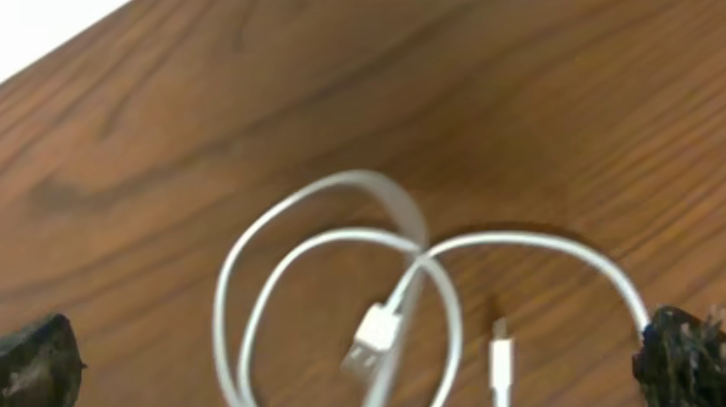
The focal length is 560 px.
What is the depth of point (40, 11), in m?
0.265
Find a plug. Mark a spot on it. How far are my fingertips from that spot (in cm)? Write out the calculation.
Where the fingertips would meet: pixel (347, 375), depth ≈ 9.5 cm
Plug: pixel (378, 329), depth ≈ 21.8 cm
Forward = object depth - fingertip depth = 21.8 - 9.5 = 12.3 cm
Right of the fingertips ≈ 1.2 cm
Down from the fingertips ≈ 2.8 cm
Straight-line distance = sqrt(forward^2 + right^2 + down^2) = sqrt(12.3^2 + 1.2^2 + 2.8^2) = 12.7 cm
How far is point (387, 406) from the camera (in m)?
0.211
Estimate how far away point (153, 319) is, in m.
0.238
